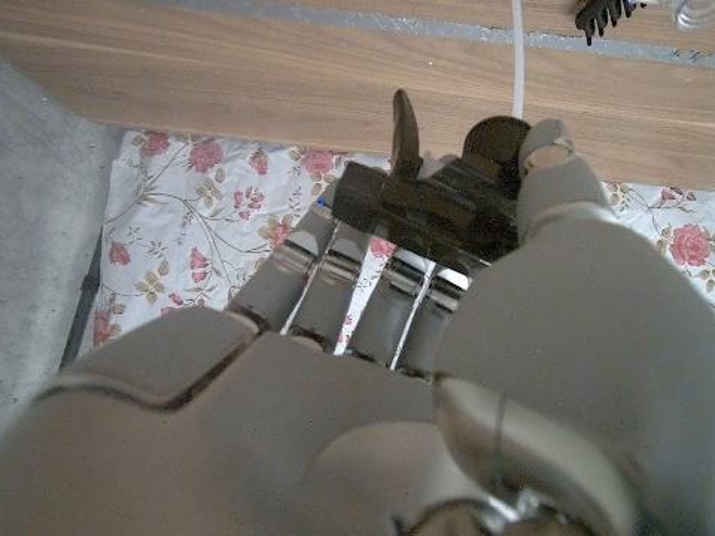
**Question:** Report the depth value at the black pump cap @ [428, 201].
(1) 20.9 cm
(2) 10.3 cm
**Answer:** 2

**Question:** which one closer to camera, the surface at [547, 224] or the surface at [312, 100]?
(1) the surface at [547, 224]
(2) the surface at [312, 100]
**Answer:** 1

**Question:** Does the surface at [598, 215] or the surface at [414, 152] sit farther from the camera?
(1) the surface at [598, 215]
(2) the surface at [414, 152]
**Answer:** 2

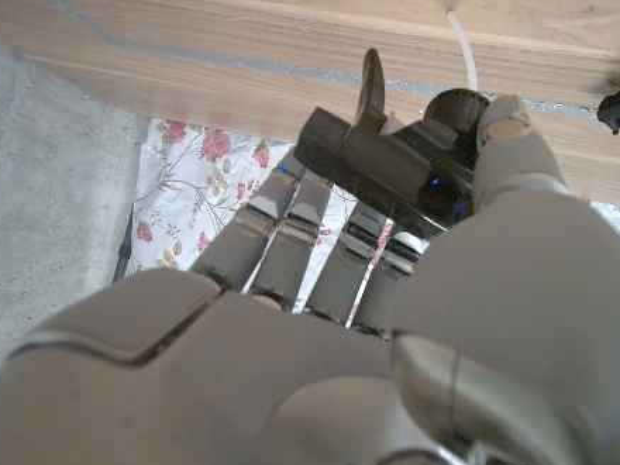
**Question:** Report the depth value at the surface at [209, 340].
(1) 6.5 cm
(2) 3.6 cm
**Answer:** 1

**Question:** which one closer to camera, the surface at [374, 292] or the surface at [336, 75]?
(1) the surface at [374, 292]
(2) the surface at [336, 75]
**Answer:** 1

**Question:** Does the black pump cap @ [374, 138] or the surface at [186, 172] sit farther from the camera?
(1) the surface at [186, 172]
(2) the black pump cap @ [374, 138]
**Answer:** 1

